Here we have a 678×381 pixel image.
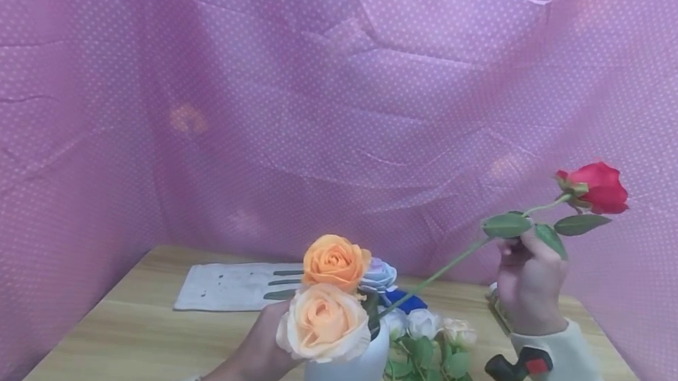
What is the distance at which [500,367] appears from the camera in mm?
355

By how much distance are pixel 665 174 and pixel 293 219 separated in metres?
0.705

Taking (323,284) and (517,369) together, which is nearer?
(323,284)

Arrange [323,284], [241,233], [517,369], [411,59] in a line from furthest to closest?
1. [241,233]
2. [411,59]
3. [517,369]
4. [323,284]

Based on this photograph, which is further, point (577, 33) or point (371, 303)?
point (577, 33)

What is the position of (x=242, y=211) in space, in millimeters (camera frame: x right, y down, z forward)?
(-195, 48, 705)

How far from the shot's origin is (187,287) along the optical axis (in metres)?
0.703

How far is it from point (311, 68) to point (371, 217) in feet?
1.055

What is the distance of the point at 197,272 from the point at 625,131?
35.15 inches

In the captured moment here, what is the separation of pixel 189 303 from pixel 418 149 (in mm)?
533

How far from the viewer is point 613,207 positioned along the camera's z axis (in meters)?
0.364

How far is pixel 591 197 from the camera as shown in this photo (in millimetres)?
371

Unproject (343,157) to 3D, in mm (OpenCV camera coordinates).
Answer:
(7, -63, 584)

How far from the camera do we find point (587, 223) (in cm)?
38.6

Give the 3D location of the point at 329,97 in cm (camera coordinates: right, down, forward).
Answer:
(-1.4, -16.2, 53.0)

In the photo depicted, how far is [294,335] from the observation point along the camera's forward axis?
286mm

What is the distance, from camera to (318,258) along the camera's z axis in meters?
0.327

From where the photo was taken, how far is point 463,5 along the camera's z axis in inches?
18.07

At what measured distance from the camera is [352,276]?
1.018ft

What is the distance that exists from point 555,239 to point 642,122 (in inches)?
15.63

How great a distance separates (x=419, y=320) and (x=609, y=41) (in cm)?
60.6

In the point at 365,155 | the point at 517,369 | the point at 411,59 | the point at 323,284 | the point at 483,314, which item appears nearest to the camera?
the point at 323,284
